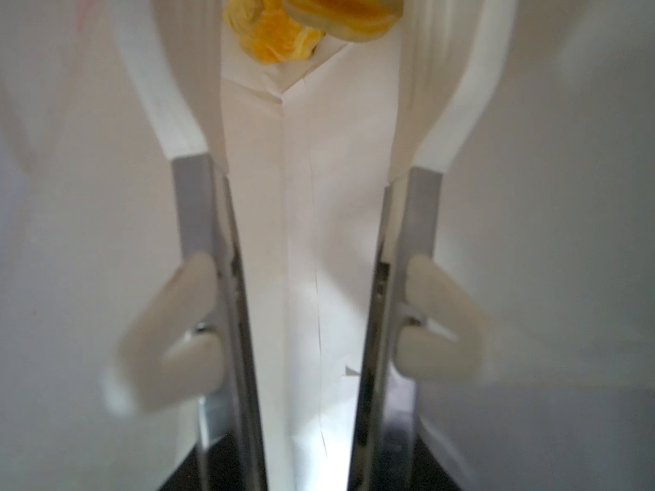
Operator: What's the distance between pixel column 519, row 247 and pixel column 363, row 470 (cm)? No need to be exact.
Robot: 12
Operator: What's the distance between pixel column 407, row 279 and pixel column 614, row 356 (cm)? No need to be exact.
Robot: 13
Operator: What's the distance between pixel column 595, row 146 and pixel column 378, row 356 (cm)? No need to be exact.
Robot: 12
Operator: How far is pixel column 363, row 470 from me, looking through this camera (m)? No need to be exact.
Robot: 0.07
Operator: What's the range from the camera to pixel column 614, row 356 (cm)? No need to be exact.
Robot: 13
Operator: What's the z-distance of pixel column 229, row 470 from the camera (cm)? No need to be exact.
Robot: 7
